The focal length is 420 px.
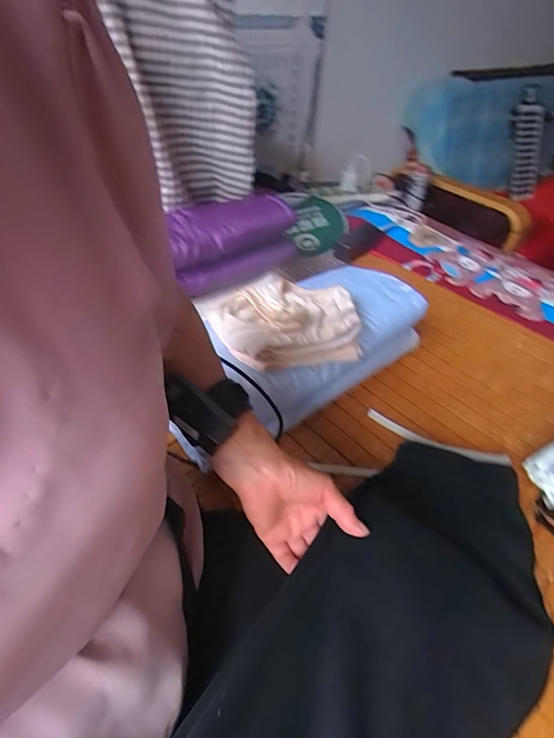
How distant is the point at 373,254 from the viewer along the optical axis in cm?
107.7

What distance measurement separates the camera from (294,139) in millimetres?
1554

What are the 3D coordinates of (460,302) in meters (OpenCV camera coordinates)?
(0.411, -0.150, 0.940)

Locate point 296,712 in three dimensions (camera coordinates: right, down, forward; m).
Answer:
(0.013, 0.233, 0.284)

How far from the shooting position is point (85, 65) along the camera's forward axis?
0.177m

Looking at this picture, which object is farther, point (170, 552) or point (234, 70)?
point (234, 70)

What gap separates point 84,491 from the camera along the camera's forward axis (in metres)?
0.193

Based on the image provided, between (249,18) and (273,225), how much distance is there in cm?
110.9

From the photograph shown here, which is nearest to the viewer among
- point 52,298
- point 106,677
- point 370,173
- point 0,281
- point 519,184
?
point 0,281

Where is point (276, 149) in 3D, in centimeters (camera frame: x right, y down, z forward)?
(-0.1, -77.5, 148.0)

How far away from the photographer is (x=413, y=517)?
447 mm

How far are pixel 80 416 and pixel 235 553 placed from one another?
0.289 meters

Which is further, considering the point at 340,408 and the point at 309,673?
the point at 340,408

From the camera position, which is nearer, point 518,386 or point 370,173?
point 518,386

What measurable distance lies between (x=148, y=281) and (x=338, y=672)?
30.4 cm

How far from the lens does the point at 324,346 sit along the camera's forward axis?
0.615 m

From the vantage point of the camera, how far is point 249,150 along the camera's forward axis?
84.2 centimetres

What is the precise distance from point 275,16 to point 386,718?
177.2 cm

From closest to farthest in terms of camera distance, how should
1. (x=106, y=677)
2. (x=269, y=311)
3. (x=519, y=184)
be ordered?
1. (x=106, y=677)
2. (x=269, y=311)
3. (x=519, y=184)

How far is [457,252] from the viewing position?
1.083m

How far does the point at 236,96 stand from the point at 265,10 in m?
0.920

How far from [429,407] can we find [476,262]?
1.747 feet

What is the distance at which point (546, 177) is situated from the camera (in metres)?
2.309
